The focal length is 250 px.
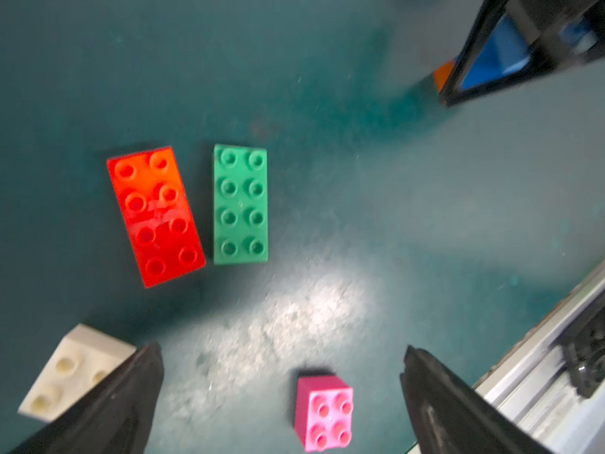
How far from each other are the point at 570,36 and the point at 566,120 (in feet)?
0.848

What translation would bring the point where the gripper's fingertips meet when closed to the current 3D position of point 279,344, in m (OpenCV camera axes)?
(-0.009, 0.024, 0.073)

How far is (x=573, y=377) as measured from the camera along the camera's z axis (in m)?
0.300

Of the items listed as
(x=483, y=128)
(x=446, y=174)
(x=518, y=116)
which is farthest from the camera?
(x=518, y=116)

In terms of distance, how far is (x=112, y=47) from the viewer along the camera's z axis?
13.5cm

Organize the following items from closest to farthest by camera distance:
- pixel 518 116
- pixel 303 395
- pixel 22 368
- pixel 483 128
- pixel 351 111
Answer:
pixel 22 368 < pixel 303 395 < pixel 351 111 < pixel 483 128 < pixel 518 116

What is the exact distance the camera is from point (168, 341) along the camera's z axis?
0.465 ft

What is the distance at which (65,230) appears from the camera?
0.407 feet

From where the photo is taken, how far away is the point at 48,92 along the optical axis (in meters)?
0.123

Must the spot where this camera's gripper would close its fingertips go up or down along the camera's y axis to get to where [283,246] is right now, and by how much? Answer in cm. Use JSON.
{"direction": "up", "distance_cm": 3.6}

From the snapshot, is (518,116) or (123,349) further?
(518,116)

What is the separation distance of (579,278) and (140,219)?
1.494 feet

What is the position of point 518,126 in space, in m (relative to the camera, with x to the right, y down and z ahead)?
(0.231, -0.101, 0.288)

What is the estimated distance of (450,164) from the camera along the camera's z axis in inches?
9.55

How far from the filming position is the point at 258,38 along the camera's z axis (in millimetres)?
172

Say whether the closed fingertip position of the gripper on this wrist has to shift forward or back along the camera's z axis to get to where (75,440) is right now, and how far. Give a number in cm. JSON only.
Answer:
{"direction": "back", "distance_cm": 4.1}

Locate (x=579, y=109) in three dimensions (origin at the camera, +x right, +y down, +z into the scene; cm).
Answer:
(34.6, -13.8, 34.3)

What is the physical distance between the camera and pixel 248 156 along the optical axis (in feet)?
0.482

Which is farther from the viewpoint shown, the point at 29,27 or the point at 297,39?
the point at 297,39

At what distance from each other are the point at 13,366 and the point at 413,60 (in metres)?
0.332

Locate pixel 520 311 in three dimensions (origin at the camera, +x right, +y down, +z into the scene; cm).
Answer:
(21.7, 7.9, 27.4)

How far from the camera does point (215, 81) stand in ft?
0.520

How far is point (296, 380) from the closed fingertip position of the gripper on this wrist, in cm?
9.1

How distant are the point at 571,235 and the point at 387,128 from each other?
27.7cm

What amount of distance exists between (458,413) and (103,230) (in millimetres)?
168

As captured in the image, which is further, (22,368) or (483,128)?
(483,128)

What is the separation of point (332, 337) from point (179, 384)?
0.102m
